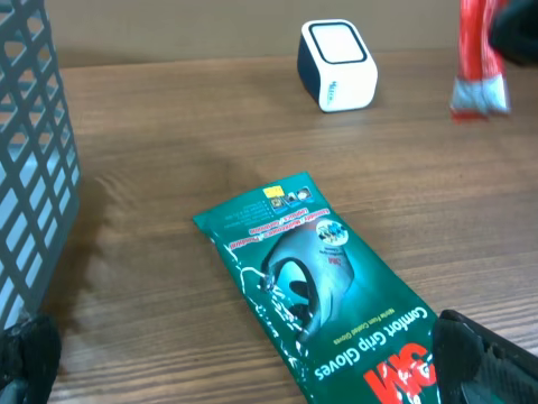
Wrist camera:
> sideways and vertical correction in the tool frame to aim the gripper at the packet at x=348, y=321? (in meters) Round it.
0.08 to the right / 0.14 down
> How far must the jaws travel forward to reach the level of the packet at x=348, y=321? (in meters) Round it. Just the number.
0.15
